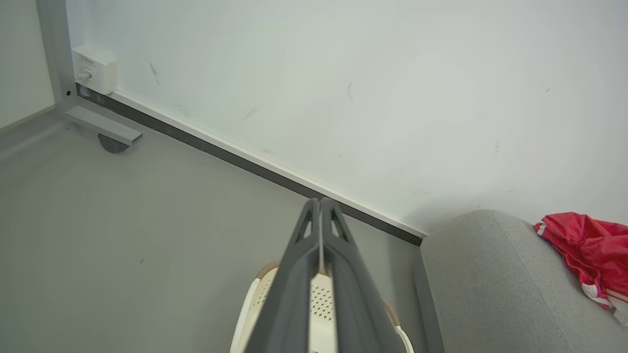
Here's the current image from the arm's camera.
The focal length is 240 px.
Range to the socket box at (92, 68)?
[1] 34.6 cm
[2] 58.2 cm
2
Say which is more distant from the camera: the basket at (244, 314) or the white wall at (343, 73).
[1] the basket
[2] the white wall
2
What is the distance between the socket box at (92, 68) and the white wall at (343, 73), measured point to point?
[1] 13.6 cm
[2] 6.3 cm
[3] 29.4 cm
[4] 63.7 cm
4
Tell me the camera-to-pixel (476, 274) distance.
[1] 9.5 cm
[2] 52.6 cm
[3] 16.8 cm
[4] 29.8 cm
2
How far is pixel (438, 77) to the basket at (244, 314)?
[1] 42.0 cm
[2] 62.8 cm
2
